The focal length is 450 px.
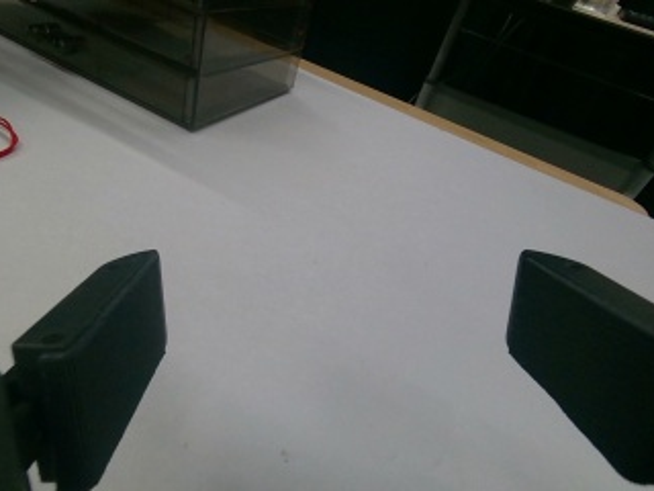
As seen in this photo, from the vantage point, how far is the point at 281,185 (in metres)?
0.26

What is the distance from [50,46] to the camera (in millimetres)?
292

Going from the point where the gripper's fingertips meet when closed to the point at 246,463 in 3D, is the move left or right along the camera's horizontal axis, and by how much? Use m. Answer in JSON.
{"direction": "left", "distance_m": 0.025}

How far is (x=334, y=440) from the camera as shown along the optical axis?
0.14 m

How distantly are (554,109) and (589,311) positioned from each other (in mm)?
1859

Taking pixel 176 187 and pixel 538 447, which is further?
pixel 176 187

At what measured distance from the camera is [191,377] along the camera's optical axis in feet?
0.47

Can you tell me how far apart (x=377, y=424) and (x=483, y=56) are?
1789mm

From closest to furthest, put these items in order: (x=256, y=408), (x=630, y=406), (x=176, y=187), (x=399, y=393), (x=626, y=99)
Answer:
(x=630, y=406)
(x=256, y=408)
(x=399, y=393)
(x=176, y=187)
(x=626, y=99)

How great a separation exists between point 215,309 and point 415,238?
128 millimetres

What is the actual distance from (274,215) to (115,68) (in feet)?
0.51

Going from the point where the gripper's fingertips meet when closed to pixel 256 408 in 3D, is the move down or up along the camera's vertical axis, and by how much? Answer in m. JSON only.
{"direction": "down", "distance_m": 0.046}

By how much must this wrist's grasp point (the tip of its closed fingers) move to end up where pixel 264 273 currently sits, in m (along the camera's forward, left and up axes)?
(0.082, 0.029, -0.006)

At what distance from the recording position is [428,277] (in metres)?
0.23

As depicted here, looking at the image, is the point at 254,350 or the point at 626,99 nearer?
the point at 254,350

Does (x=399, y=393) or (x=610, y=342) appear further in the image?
(x=399, y=393)

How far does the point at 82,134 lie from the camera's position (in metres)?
0.24

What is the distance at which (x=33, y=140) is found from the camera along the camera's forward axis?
22.2 cm

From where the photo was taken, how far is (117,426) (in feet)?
0.22

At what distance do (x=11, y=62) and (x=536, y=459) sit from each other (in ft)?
1.21

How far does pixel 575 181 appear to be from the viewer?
472mm

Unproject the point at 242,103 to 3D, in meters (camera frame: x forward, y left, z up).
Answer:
(0.313, 0.061, 0.101)

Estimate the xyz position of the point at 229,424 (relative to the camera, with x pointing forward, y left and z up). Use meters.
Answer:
(0.135, 0.030, -0.055)

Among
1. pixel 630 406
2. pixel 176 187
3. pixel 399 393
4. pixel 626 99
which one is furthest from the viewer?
pixel 626 99

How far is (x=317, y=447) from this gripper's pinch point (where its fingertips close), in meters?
0.06

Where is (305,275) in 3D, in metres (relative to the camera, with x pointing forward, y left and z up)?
(0.201, 0.010, -0.013)

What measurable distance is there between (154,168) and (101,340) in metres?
0.19
